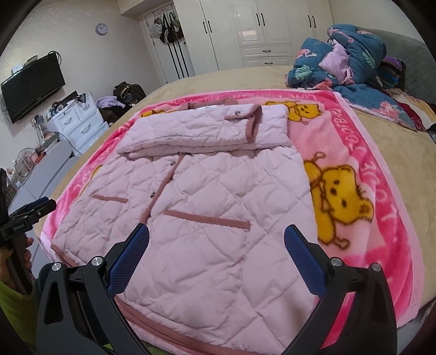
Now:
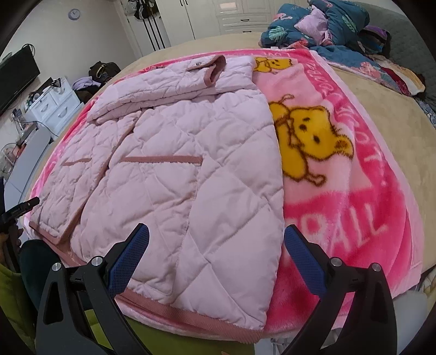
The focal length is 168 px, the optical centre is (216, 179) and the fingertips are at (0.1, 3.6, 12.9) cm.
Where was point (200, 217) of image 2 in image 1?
[253, 281]
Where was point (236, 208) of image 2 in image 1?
[283, 275]
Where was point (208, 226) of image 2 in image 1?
[260, 289]
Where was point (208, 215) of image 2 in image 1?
[261, 280]
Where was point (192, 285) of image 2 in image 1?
[244, 331]
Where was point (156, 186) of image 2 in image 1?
[208, 248]
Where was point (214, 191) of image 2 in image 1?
[264, 259]
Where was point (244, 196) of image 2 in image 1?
[289, 263]
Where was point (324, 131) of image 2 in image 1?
[350, 193]
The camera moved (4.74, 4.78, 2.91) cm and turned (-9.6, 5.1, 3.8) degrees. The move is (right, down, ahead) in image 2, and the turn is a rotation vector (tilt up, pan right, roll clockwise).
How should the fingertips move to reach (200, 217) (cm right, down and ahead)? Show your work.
In image 1: (253, 281)
Lens distortion: too large to triangulate
Estimated depth ≈ 14.9 cm
Right of the camera ≈ -1.5 cm
Down from the camera ≈ 3.5 cm
From the fingertips = (right, down, depth) - fingertips = (-1.5, 3.5, 14.9) - (0.1, 3.6, 12.9) = (-1.6, -0.1, 2.0) cm
Between the fingers? no
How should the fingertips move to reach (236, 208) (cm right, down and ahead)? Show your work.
In image 1: (283, 275)
Lens distortion: too large to triangulate
Estimated depth ≈ 14.0 cm
Right of the camera = (x - centre x) × depth / focal length = (236 - 216) × 14.0 / 168 = 1.7 cm
Down from the camera = (y - centre y) × depth / focal length = (208 - 179) × 14.0 / 168 = 2.4 cm
From the fingertips = (right, down, depth) - fingertips = (1.7, 2.4, 14.0) - (0.1, 3.6, 12.9) = (1.6, -1.2, 1.1) cm
Between the fingers? maybe
